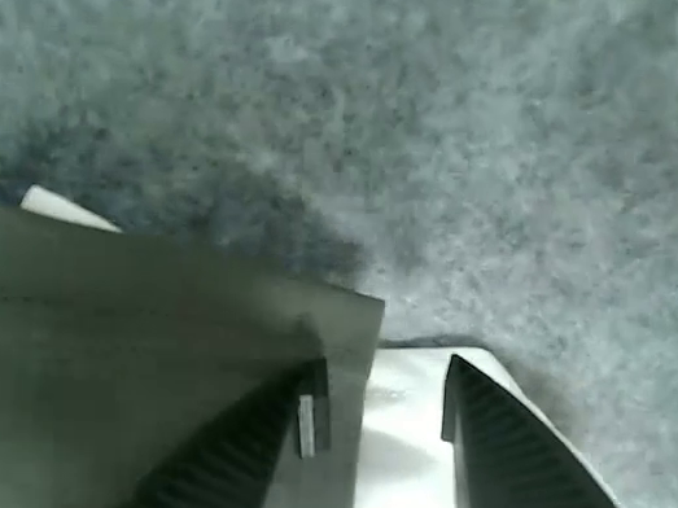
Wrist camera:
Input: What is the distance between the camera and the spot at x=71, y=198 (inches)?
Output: The depth of the spot at x=71, y=198 is 4.9 in.
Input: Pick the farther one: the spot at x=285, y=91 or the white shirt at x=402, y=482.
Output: Of the two, the spot at x=285, y=91 and the white shirt at x=402, y=482, the farther is the white shirt at x=402, y=482.
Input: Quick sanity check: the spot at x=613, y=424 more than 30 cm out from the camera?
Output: No
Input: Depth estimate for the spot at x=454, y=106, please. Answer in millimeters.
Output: From where the picture was taken, the spot at x=454, y=106 is about 125 mm away.
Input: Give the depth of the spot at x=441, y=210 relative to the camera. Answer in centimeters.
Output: The range from the camera to the spot at x=441, y=210 is 13.5 cm.
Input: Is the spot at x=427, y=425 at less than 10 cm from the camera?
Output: No
